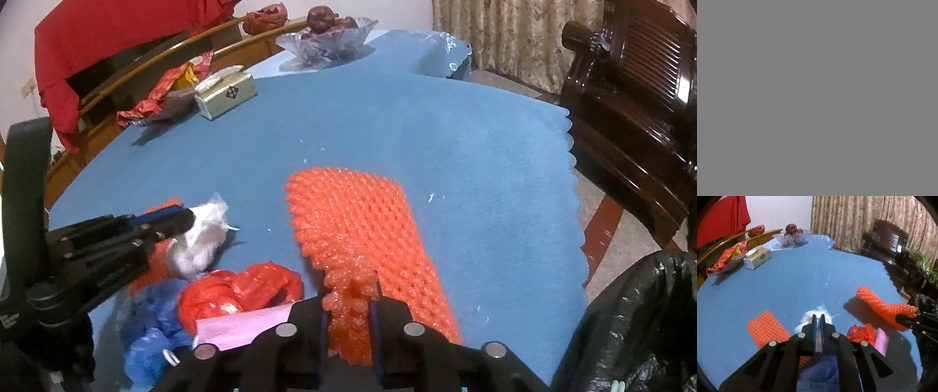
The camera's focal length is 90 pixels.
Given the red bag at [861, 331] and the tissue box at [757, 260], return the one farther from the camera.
The farther one is the tissue box.
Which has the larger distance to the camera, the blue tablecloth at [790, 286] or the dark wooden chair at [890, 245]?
The dark wooden chair is the more distant one.
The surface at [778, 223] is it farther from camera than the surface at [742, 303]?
Yes
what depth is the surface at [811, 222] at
Estimated at 188.5 cm.
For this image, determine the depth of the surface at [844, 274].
Estimated at 29.6 cm.
